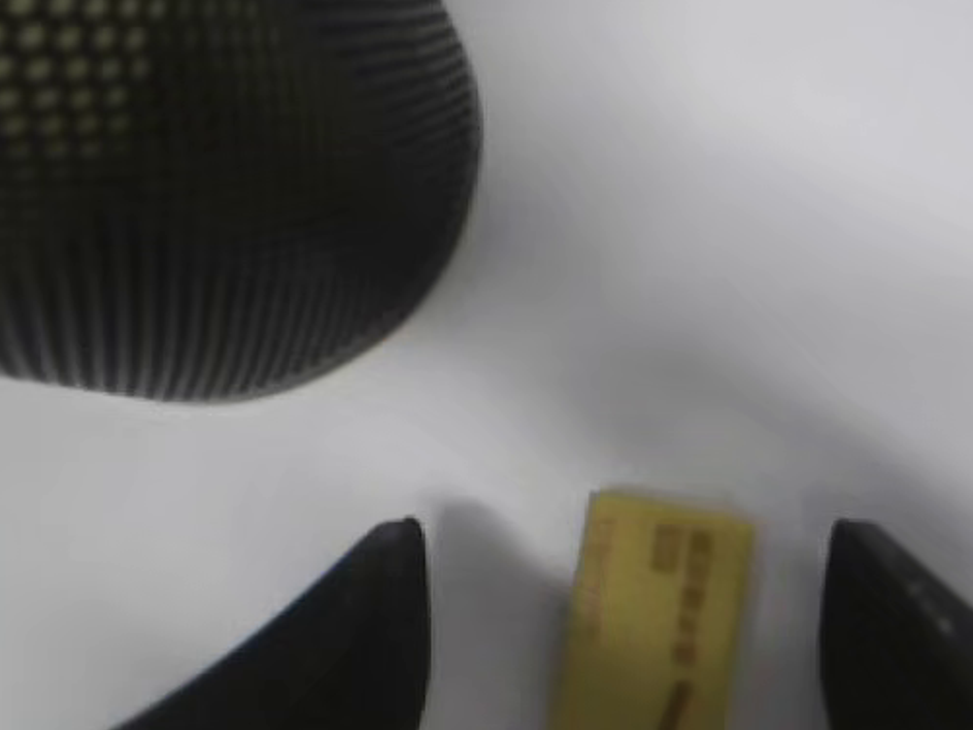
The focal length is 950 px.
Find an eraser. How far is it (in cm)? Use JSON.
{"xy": [653, 637], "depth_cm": 11.8}
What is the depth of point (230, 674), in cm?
8.2
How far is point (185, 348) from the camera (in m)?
0.104
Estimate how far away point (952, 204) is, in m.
0.136
